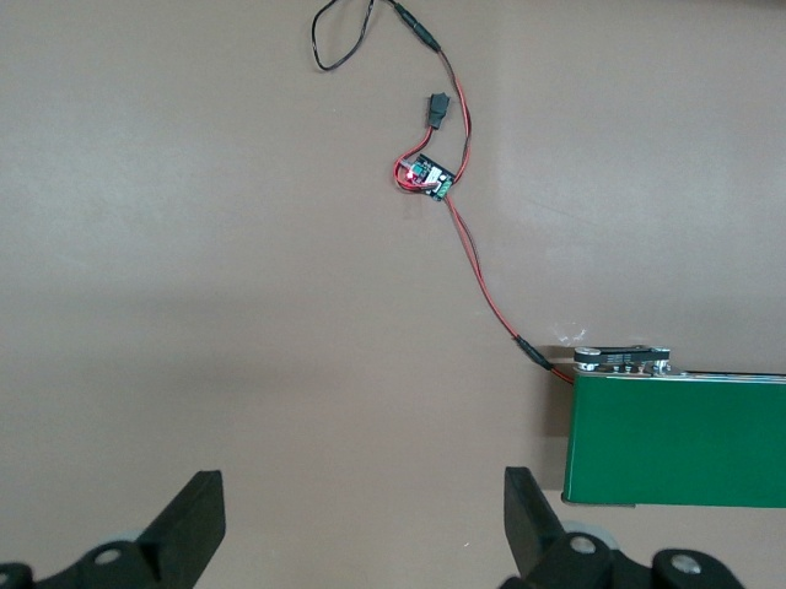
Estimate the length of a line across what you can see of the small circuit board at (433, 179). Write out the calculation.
Physical size ≈ 5.0 cm
Endpoints: (411, 164), (447, 189)
Size in pixels = sqrt((447 - 411)^2 + (189 - 164)^2) = 44 px
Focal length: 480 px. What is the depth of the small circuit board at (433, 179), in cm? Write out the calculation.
Distance = focal length * physical size / size in pixels = 480 * 5.0 / 44 = 54.5 cm
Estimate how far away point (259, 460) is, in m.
0.595
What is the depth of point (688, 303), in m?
0.585
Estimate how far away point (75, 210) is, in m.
0.549
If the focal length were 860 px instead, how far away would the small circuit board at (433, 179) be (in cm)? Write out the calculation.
Distance = focal length * physical size / size in pixels = 860 * 5.0 / 44 = 97.7 cm
